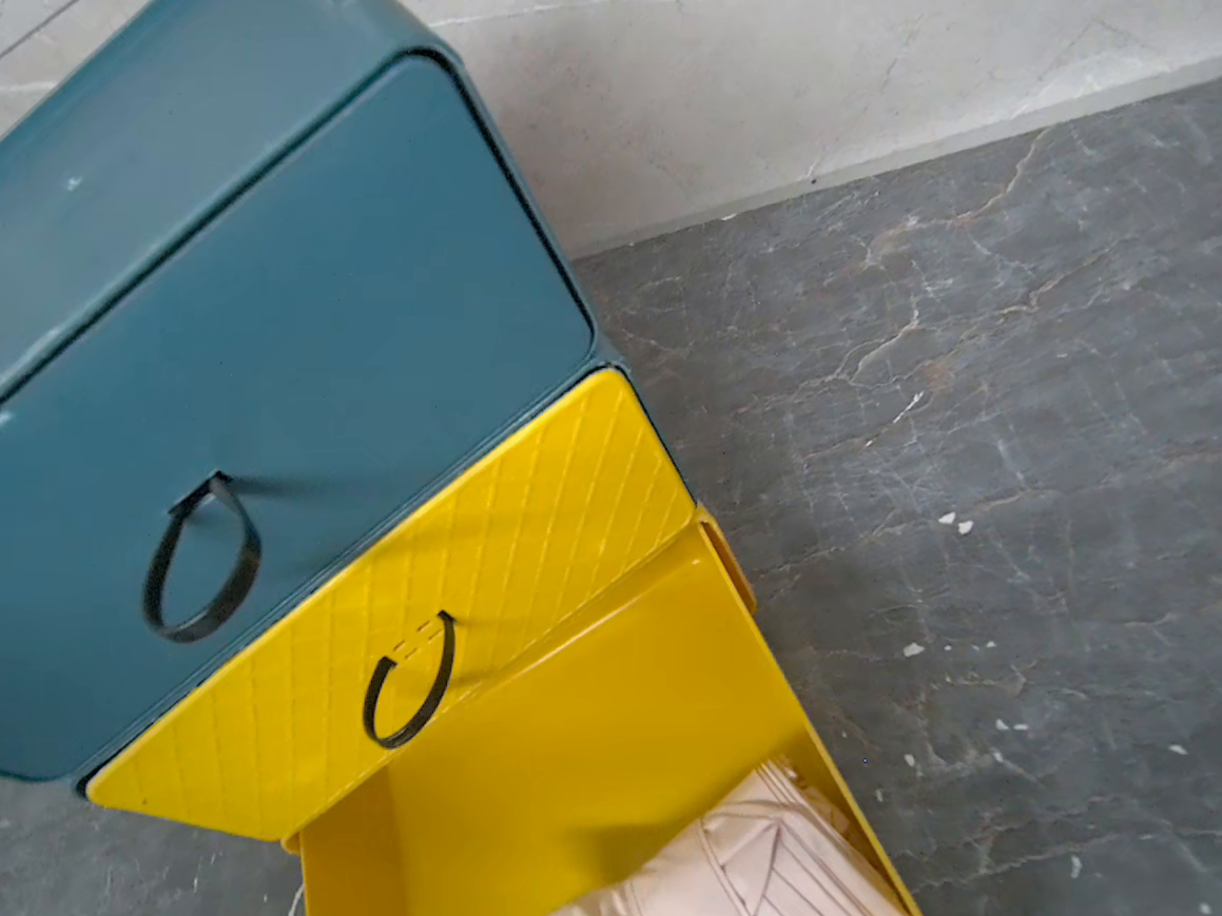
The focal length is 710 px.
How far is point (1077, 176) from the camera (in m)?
0.333
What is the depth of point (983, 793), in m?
0.233
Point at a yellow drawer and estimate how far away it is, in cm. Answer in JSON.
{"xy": [571, 501], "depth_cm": 20.4}
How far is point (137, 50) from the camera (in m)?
0.220
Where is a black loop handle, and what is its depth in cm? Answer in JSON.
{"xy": [185, 637], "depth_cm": 13.5}
